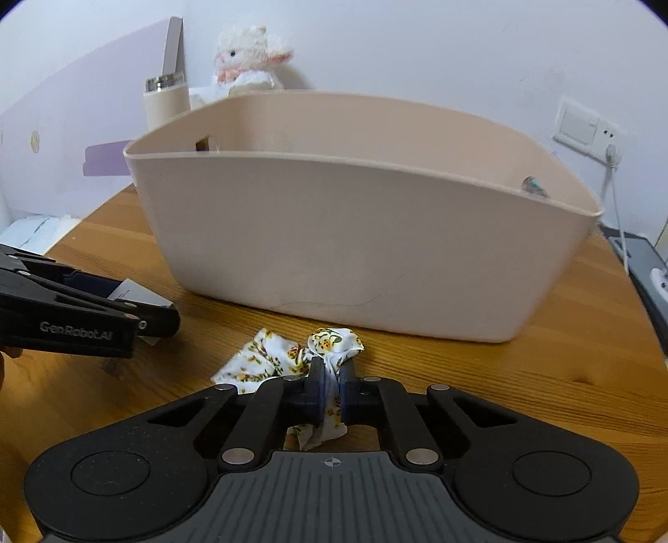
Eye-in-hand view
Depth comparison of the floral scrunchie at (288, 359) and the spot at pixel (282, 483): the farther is the floral scrunchie at (288, 359).
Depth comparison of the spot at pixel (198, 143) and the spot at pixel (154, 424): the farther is the spot at pixel (198, 143).
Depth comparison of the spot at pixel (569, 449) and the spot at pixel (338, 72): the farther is the spot at pixel (338, 72).
